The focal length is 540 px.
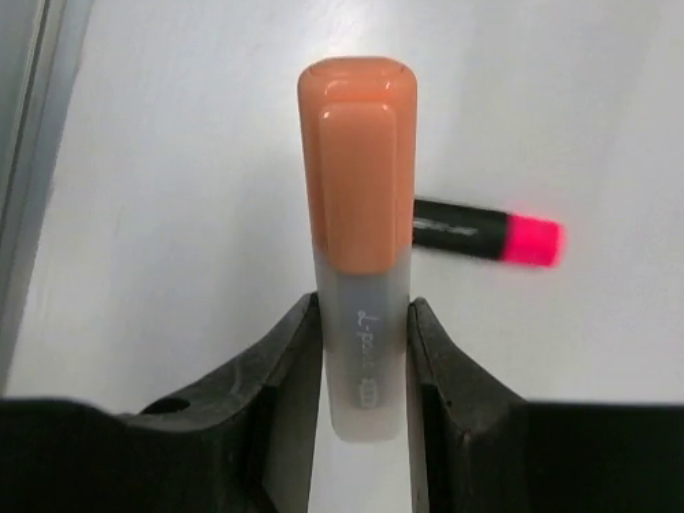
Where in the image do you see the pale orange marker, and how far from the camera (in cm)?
[357,175], 11.0 cm

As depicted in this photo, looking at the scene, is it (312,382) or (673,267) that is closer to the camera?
(312,382)

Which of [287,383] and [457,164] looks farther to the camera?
[457,164]

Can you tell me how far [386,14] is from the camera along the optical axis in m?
0.281

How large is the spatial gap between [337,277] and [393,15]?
205 mm

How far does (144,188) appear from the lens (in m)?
0.278

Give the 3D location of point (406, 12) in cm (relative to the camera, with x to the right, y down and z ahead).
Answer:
(3.5, -13.1, 28.2)

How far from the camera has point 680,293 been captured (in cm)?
32.3

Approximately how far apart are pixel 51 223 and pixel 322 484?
20.0 cm

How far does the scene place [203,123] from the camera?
0.277 meters

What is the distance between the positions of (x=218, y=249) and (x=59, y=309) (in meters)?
0.083

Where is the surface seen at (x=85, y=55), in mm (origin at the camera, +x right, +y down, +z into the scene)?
(-125, -98, 267)

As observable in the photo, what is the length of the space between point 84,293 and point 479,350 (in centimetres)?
21.6

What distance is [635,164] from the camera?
12.13 inches

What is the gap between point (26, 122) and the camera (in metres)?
0.270

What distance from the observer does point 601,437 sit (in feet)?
0.104

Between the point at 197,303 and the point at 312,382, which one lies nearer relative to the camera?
the point at 312,382

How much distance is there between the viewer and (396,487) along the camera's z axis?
31.6cm
